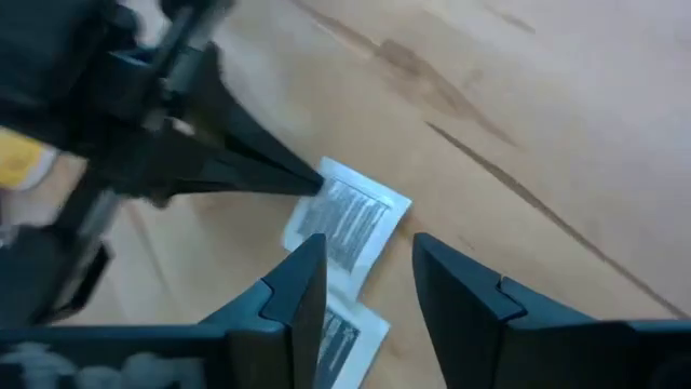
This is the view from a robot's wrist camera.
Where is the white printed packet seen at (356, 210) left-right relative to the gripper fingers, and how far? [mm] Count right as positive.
-5
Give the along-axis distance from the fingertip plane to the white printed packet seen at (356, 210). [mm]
56
